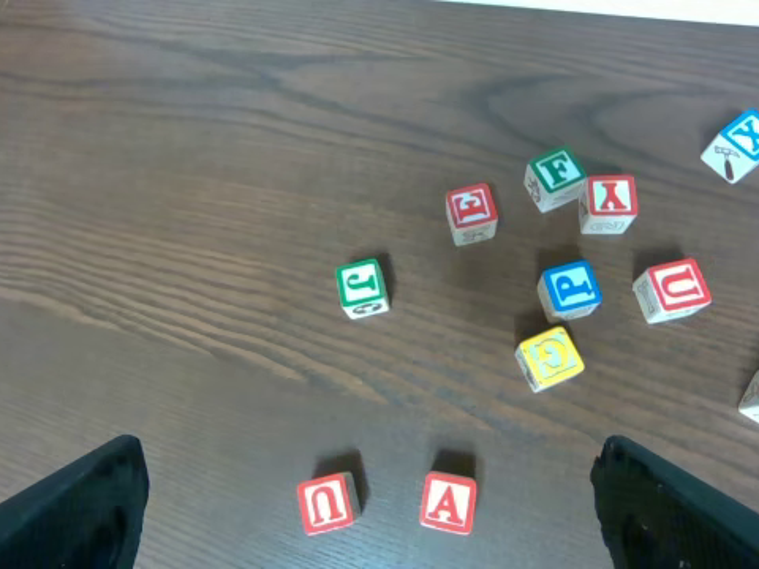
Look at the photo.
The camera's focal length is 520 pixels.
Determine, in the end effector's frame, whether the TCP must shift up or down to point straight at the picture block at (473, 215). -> down
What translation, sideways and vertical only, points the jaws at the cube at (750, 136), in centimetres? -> right: 25.7 / up: 1.2
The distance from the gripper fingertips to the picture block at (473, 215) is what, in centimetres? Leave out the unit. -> 28.2
